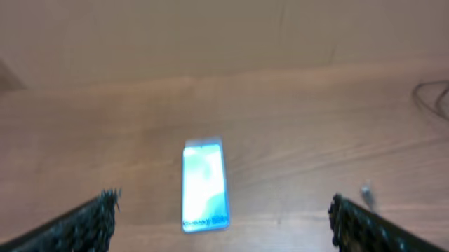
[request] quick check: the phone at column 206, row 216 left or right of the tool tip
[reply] Left
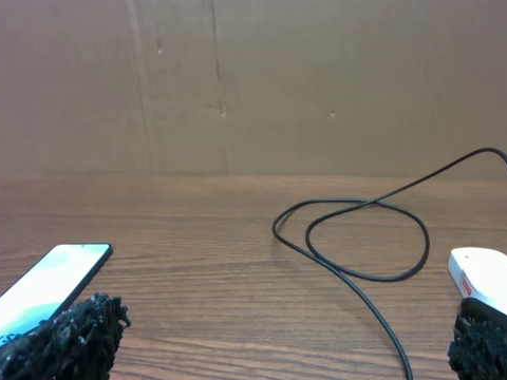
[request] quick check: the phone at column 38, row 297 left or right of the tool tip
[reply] Left
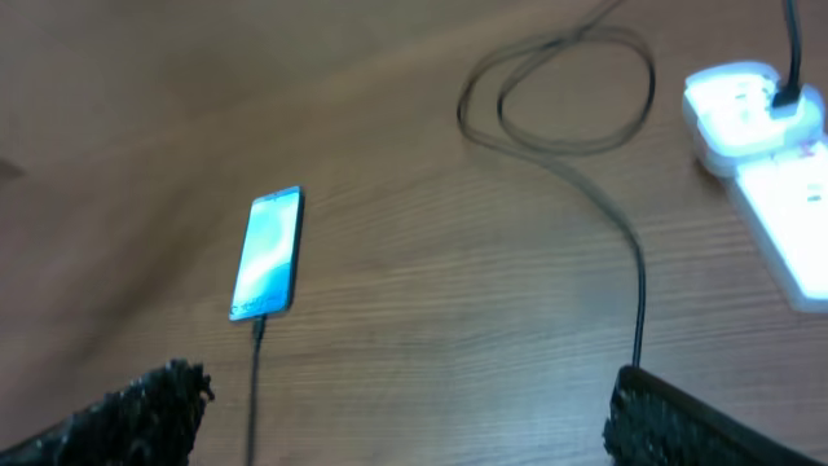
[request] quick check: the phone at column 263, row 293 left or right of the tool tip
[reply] Left
